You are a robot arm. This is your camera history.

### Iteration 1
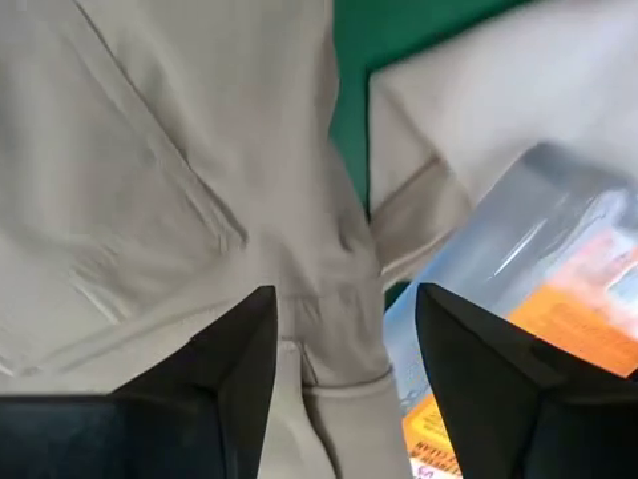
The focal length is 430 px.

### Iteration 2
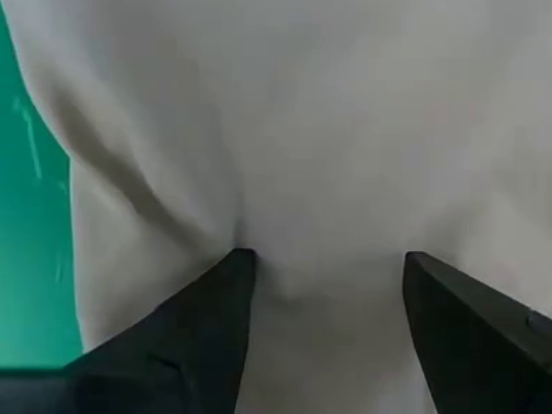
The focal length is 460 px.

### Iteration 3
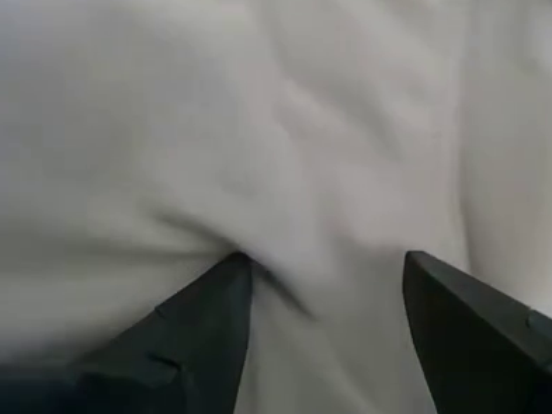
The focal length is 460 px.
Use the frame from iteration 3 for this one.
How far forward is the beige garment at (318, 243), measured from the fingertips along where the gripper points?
7 mm

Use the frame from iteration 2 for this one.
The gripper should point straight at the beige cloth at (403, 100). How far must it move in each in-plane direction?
right by 15 mm, up by 41 mm

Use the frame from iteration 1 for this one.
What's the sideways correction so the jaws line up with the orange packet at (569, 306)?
right by 83 mm

